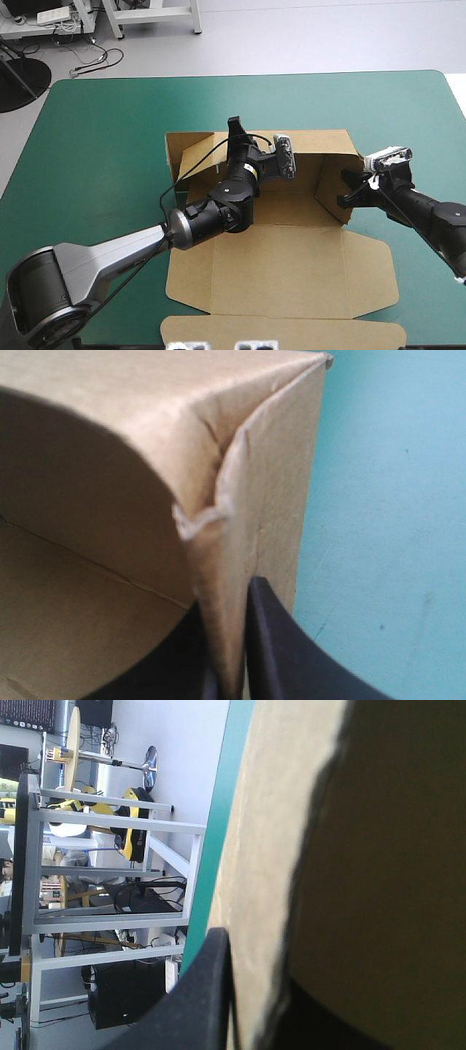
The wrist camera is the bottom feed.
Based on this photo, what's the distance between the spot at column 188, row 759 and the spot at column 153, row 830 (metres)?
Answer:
1.066 metres.
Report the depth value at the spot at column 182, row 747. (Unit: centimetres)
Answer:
306.0 centimetres.
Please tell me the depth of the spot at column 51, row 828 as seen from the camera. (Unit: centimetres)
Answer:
464.7 centimetres.
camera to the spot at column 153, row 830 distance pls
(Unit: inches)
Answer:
82.2 inches.
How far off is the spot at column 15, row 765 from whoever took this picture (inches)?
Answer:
155.7 inches.
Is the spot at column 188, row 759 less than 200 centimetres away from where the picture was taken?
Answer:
No.
